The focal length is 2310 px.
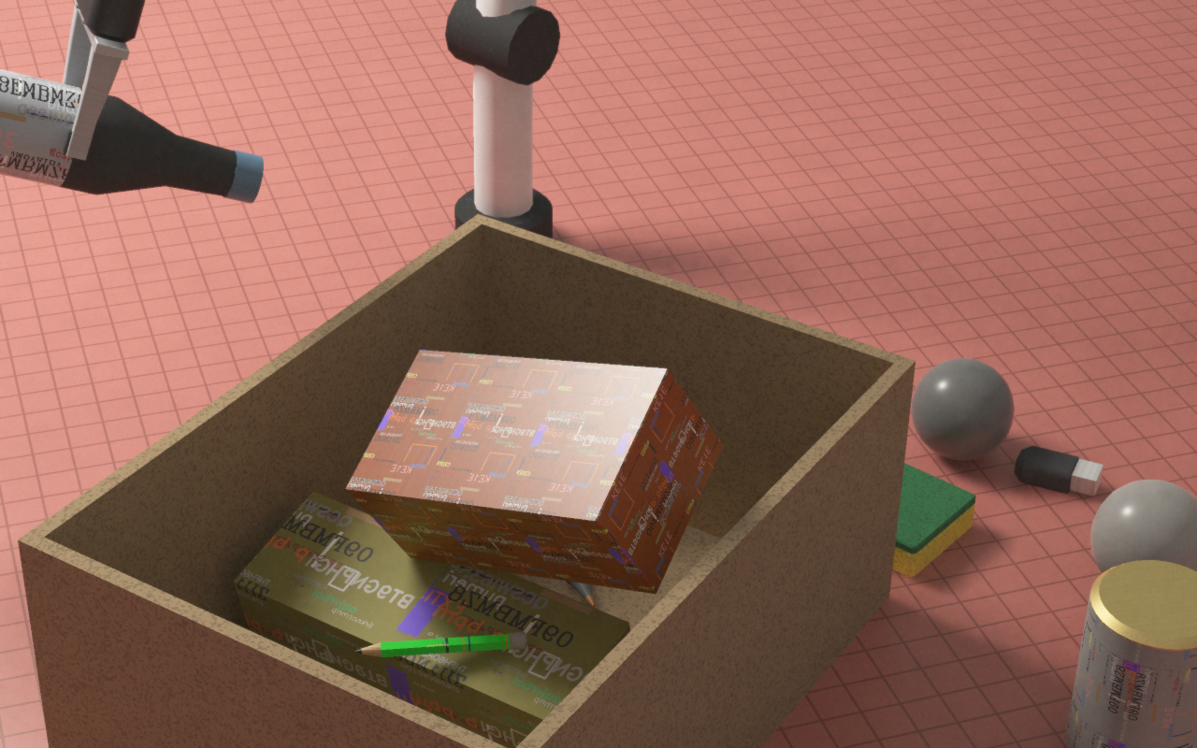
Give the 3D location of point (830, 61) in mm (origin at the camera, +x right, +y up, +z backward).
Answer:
(203, 273, -2020)

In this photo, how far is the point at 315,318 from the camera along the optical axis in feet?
5.412

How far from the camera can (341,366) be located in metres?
1.338

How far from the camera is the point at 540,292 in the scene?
56.03 inches

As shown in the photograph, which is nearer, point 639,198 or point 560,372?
point 560,372

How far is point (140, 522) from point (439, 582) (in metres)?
0.164

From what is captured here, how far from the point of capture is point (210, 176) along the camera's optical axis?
1392 millimetres

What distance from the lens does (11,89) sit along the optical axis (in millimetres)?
1333

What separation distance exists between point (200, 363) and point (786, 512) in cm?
54.9

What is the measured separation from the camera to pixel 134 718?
116.6 centimetres

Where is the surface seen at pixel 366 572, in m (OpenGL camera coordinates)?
(-0.128, -0.109, -1.269)

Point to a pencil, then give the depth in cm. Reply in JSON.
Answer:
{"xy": [447, 645], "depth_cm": 121.0}

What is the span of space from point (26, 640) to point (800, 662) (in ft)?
1.474

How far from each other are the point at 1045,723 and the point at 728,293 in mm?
489

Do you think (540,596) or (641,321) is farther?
(641,321)

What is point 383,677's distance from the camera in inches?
49.31

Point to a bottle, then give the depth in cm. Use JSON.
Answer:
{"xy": [114, 147], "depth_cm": 135.3}

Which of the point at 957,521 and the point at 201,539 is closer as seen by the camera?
the point at 201,539

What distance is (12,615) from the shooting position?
1366 mm
